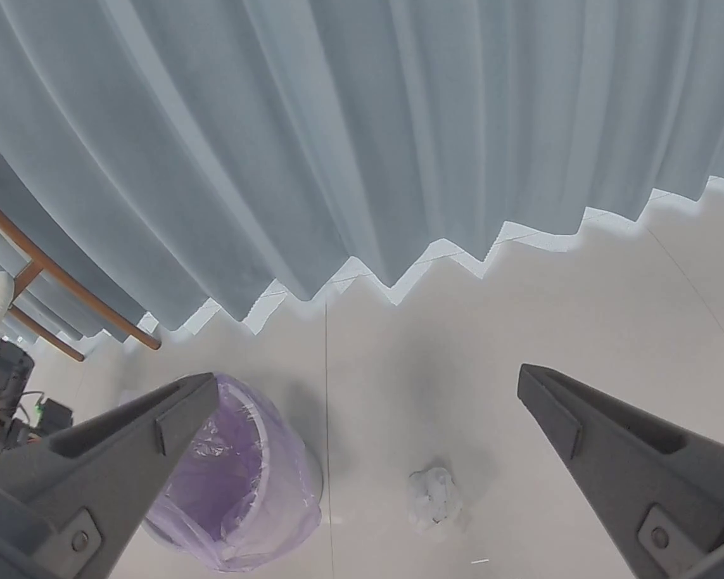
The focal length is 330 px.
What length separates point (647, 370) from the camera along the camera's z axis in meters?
0.475

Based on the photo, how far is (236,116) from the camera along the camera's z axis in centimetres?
43.2

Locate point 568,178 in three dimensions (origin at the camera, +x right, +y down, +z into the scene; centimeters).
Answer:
(39.5, -19.4, 53.2)

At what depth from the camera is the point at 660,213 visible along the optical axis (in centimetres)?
61.0

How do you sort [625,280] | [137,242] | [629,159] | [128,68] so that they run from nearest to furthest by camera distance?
[128,68] < [629,159] < [625,280] < [137,242]

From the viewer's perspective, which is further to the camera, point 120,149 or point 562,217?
point 562,217

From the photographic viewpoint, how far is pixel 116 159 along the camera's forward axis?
1.400ft

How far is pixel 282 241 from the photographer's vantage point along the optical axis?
0.610 metres

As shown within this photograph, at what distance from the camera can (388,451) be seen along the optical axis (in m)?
0.556

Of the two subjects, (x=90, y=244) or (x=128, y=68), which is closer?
(x=128, y=68)

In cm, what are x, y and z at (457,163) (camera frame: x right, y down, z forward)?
(16.9, -21.6, 53.0)

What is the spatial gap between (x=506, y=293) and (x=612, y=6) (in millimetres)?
546

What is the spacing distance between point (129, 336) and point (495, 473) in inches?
39.05

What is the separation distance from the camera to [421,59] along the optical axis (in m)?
0.414

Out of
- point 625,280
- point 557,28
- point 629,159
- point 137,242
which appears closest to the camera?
point 557,28

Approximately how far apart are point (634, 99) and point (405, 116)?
0.430 metres

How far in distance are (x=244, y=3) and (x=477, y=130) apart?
0.398 meters

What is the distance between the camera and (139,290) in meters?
0.695

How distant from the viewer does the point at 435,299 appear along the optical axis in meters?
0.701

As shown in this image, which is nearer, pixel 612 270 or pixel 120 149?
pixel 120 149

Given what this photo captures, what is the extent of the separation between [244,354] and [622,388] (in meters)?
0.766

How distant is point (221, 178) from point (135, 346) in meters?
0.675

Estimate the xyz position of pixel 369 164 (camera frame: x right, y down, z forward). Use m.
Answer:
(0.011, -0.193, 0.485)
